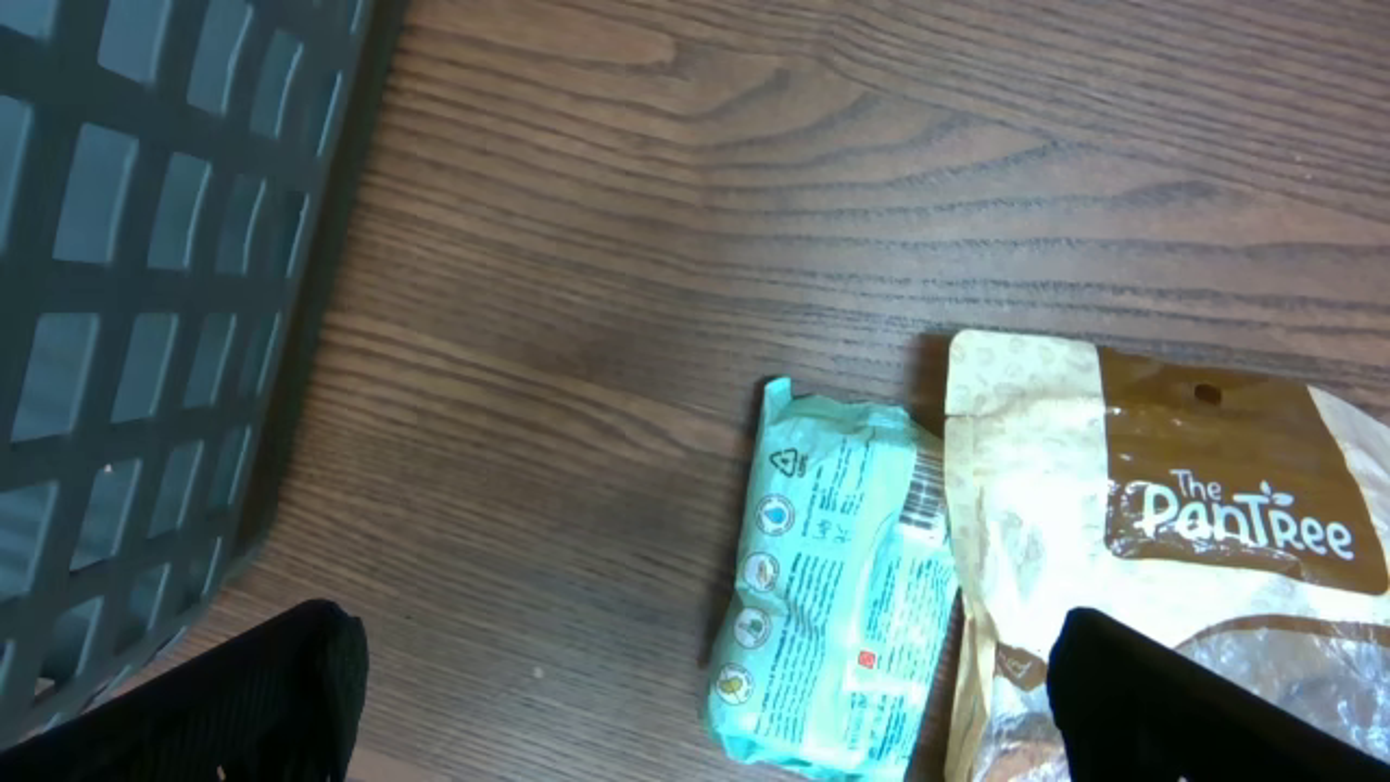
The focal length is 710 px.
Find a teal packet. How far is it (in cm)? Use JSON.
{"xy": [832, 637], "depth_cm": 22.6}
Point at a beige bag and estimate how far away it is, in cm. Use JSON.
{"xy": [1169, 489], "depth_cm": 19.8}
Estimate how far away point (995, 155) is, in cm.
23.8
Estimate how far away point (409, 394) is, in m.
0.258
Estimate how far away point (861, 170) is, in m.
0.241
